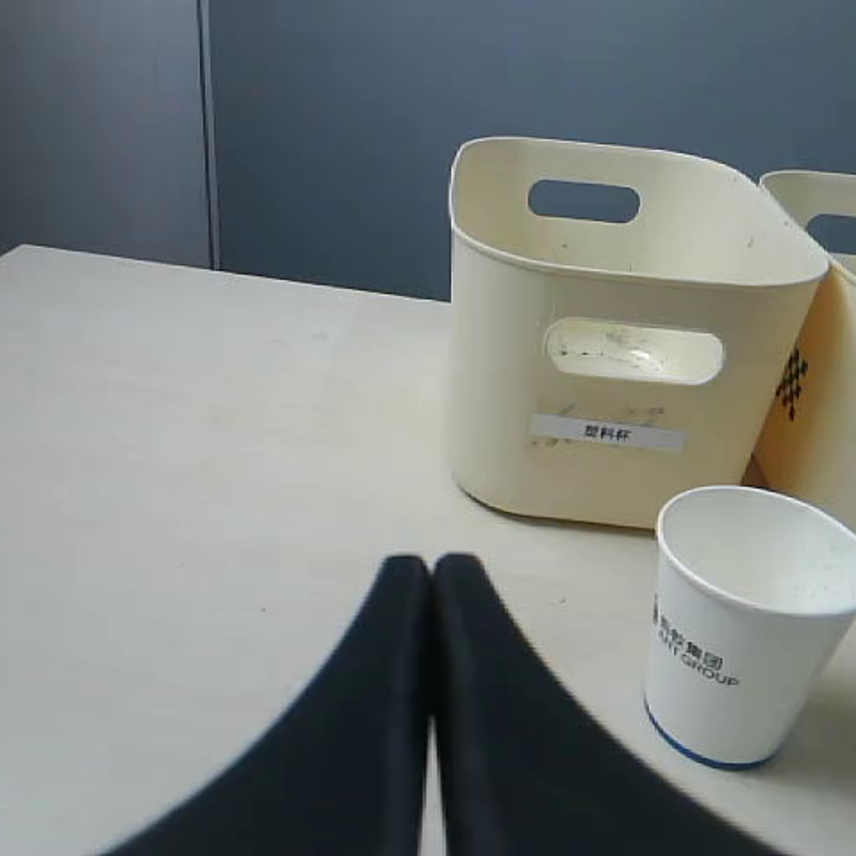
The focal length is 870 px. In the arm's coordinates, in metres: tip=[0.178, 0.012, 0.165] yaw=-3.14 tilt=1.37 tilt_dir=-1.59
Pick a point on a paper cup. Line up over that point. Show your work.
Paper cup: at (753, 625)
Spot straight below the gripper: below the picture
Error right in the picture ~ 0.130 m
Error up in the picture ~ 0.135 m
Picture right, in the arm's axes = (cos(yaw), sin(yaw)) = (cos(-3.14), sin(-3.14)) = (-1.000, -0.002)
Picture up, in the arm's axes = (-sin(yaw), cos(yaw)) = (0.002, -1.000)
Move = error right * picture right + error up * picture up = 0.130 * (-1.000, -0.002) + 0.135 * (0.002, -1.000) = (-0.130, -0.135) m
New position = tip + move = (0.178, 0.012) + (-0.130, -0.135) = (0.048, -0.123) m
Distance to move = sqrt((-0.130)**2 + (-0.135)**2) = 0.187 m
Lined up before moving (within 0.02 m)? 0.187 >= 0.02, so no
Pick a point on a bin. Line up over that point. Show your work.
Bin: at (494, 375)
Spot straight below the gripper: below the picture
Error right in the picture ~ 0.051 m
Error up in the picture ~ 0.299 m
Picture right, in the arm's axes = (cos(yaw), sin(yaw)) = (cos(-3.14), sin(-3.14)) = (-1.000, -0.002)
Picture up, in the arm's axes = (-sin(yaw), cos(yaw)) = (0.002, -1.000)
Move = error right * picture right + error up * picture up = 0.051 * (-1.000, -0.002) + 0.299 * (0.002, -1.000) = (-0.050, -0.299) m
New position = tip + move = (0.178, 0.012) + (-0.050, -0.299) = (0.128, -0.287) m
Distance to move = sqrt((-0.050)**2 + (-0.299)**2) = 0.303 m
Lined up before moving (within 0.02 m)? 0.303 >= 0.02, so no
